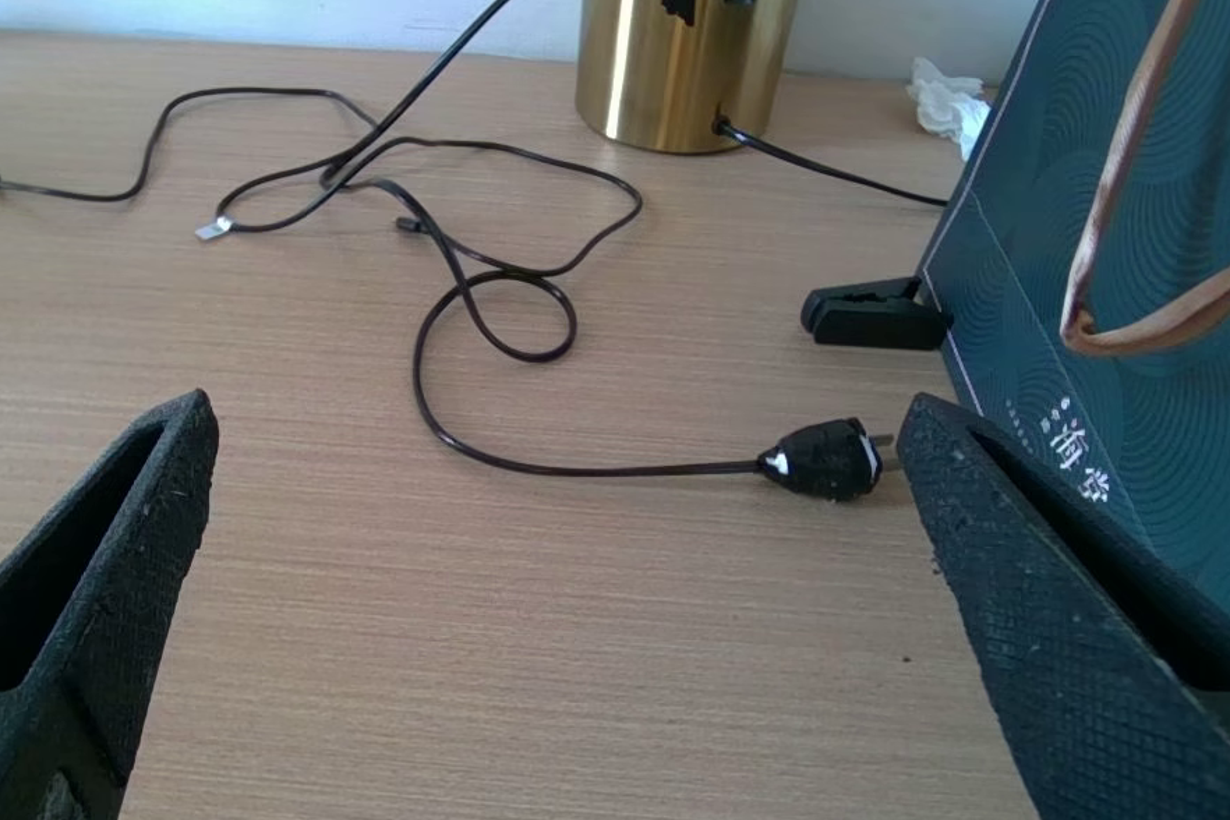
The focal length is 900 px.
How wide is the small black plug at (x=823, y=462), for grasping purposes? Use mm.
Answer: 28 mm
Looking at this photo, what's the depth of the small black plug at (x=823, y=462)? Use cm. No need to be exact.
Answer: 34 cm
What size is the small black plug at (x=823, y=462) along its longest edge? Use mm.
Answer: 45 mm
